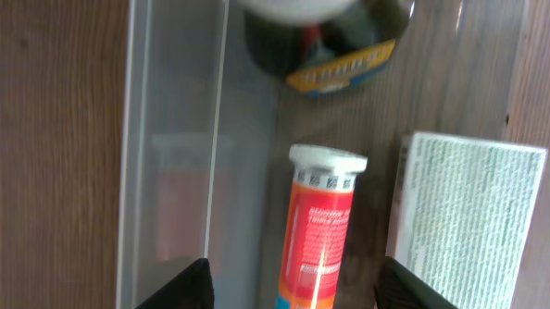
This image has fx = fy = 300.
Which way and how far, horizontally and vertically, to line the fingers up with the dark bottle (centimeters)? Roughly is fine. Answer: Jog 1 cm right and 6 cm up.
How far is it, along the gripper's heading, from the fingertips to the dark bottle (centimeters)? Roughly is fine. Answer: It's 2 cm.
